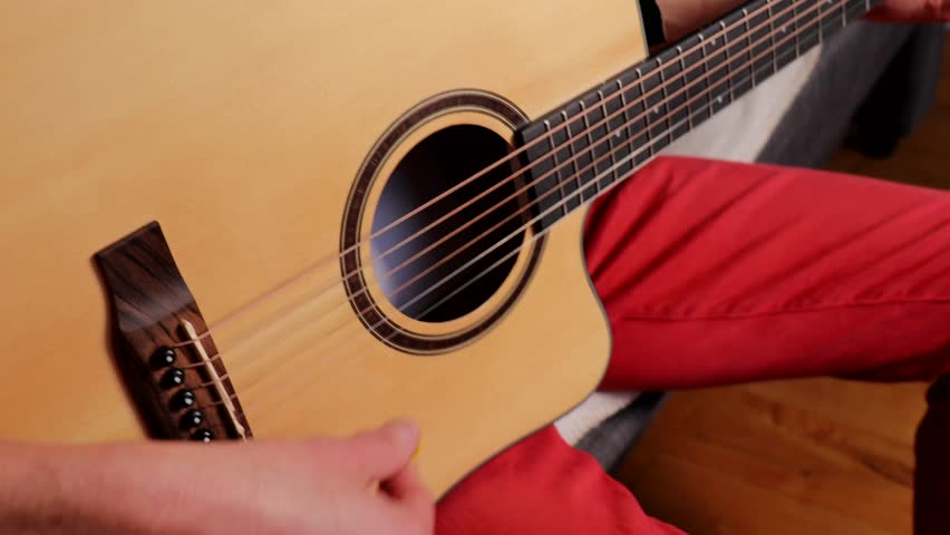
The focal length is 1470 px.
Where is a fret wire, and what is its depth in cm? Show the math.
Position in the image: (608, 136)
Endpoints: (601, 89), (613, 181)
Span in pixels = sqrt((613 - 601)^2 + (181 - 89)^2) = 93 px
Actual span ≈ 5.0 cm
Depth = focal length * actual span / span in pixels = 1470 * 5.0 / 93 = 79.0 cm
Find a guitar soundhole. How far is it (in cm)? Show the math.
Position in the image: (448, 225)
Endpoints: (422, 319), (473, 125)
Span in pixels = sqrt((473 - 422)^2 + (319 - 125)^2) = 201 px
Actual span ≈ 10.6 cm
Depth = focal length * actual span / span in pixels = 1470 * 10.6 / 201 = 77.5 cm
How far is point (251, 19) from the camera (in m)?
0.66
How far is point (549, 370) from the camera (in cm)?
81.1
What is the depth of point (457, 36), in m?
0.73
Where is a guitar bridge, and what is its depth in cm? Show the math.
Position in the image: (166, 344)
Endpoints: (122, 240), (209, 440)
Span in pixels = sqrt((209 - 122)^2 + (440 - 240)^2) = 218 px
Actual span ≈ 9.8 cm
Depth = focal length * actual span / span in pixels = 1470 * 9.8 / 218 = 66.1 cm
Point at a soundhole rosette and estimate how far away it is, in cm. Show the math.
Position in the image: (443, 236)
Endpoints: (412, 352), (467, 91)
Span in pixels = sqrt((467 - 412)^2 + (352 - 91)^2) = 267 px
Actual span ≈ 14.0 cm
Depth = focal length * actual span / span in pixels = 1470 * 14.0 / 267 = 77.1 cm
